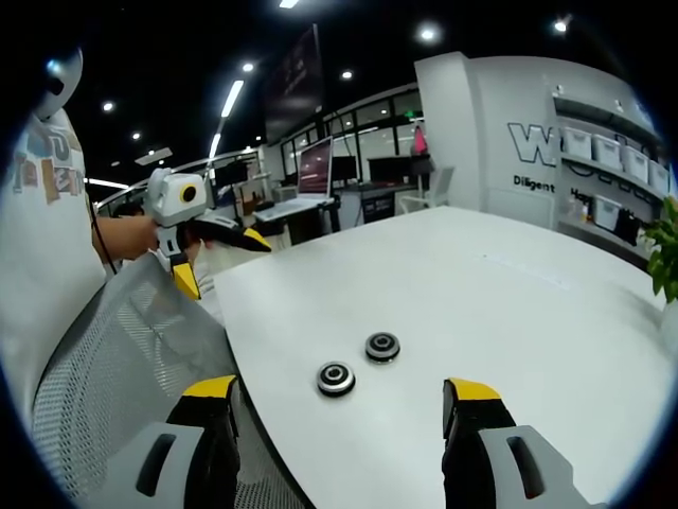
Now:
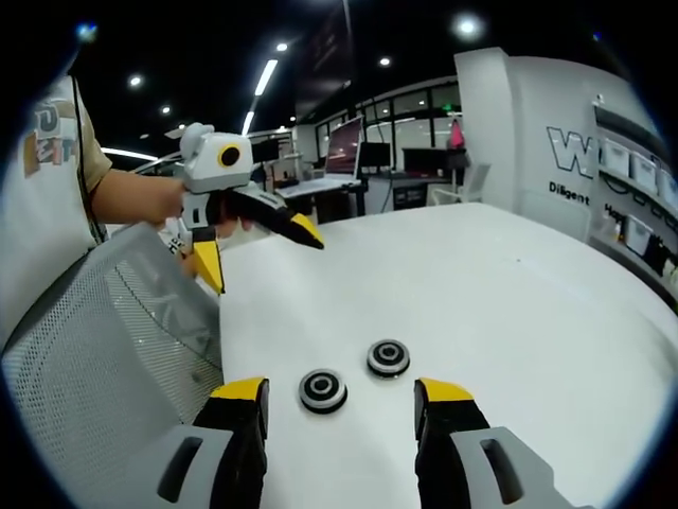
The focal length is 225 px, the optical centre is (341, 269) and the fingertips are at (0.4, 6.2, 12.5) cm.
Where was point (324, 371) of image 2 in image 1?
[335, 363]
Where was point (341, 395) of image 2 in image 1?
[351, 380]
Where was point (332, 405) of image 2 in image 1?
[344, 389]
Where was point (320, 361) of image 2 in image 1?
[327, 355]
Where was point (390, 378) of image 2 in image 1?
[385, 362]
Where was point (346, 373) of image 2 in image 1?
[350, 362]
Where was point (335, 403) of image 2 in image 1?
[346, 387]
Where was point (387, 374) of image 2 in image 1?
[383, 359]
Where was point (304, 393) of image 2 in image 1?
[320, 381]
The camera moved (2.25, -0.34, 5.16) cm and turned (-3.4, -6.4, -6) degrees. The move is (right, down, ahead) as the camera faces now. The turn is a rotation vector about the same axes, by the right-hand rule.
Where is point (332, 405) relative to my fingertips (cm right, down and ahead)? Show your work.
Match in image 1: (344, 389)
Lens distortion: too large to triangulate
Depth by eye ≈ 16.4 cm
Right of the camera ≈ -0.8 cm
Down from the camera ≈ 11.4 cm
From the fingertips = (right, down, depth) − fingertips = (-0.8, 11.4, 16.4) − (0.4, 6.2, 12.5) = (-1.2, 5.2, 3.9) cm
Between the fingers? no
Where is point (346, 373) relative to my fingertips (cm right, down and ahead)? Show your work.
Match in image 1: (350, 362)
Lens distortion: too large to triangulate
Depth by eye ≈ 21.0 cm
Right of the camera ≈ 0.6 cm
Down from the camera ≈ 10.5 cm
From the fingertips = (right, down, depth) − fingertips = (0.6, 10.5, 21.0) − (0.4, 6.2, 12.5) = (0.2, 4.3, 8.5) cm
Between the fingers? no
